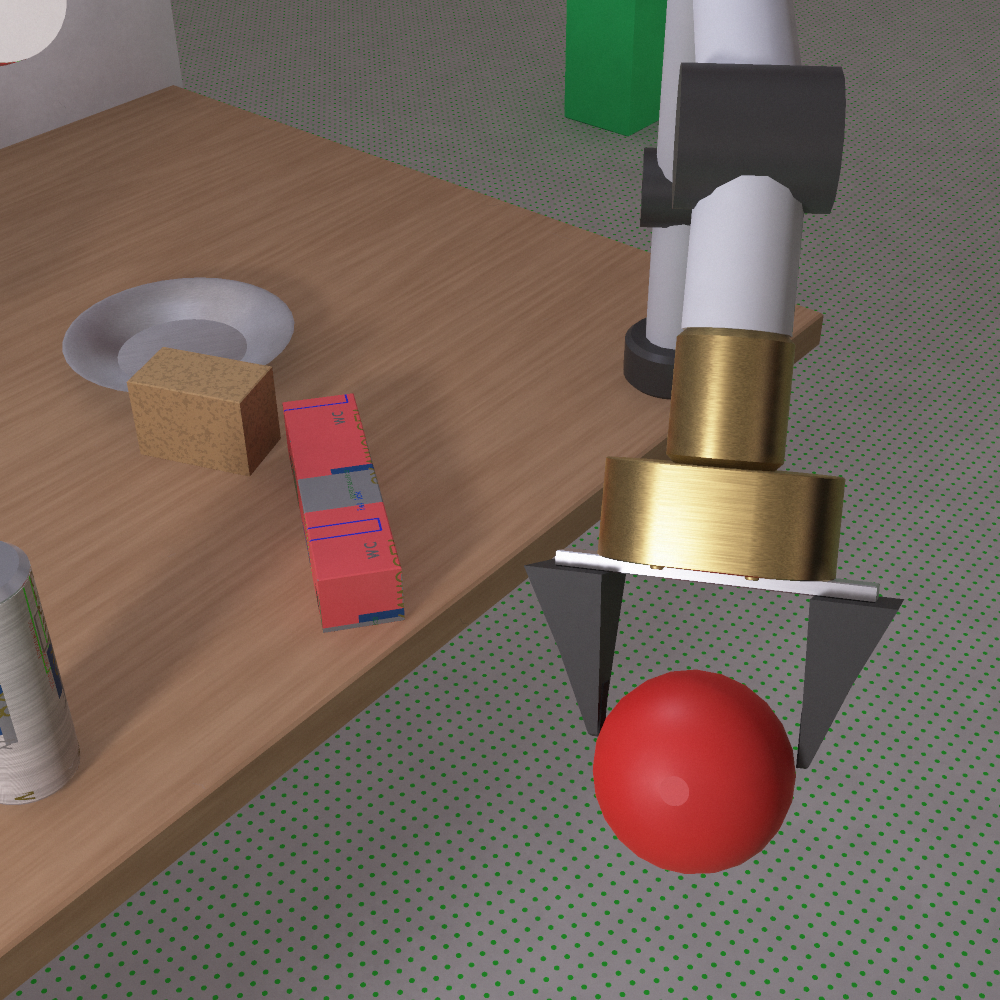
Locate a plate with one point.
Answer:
(176,323)

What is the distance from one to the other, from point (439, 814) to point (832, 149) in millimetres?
1164

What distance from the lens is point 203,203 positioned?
1.256 meters

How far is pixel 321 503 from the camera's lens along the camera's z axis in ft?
2.743

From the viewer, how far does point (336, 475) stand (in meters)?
0.859

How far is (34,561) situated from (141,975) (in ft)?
2.228

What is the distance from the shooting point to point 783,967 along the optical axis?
4.540 ft

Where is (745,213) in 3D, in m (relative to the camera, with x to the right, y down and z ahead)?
(0.086, -0.100, 0.495)

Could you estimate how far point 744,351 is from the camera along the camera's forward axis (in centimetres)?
49.6

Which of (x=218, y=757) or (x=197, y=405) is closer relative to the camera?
(x=218, y=757)

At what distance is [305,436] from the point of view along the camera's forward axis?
892mm

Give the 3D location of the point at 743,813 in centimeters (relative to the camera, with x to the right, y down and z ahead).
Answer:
(8.4, 10.8, 48.8)

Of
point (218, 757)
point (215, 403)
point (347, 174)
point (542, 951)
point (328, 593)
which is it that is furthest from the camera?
point (542, 951)

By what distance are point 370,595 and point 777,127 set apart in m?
0.396

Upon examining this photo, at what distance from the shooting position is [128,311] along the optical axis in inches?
42.37

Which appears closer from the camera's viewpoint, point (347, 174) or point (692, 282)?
point (692, 282)

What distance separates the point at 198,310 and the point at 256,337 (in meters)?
0.065

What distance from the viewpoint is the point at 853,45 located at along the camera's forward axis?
3450 millimetres
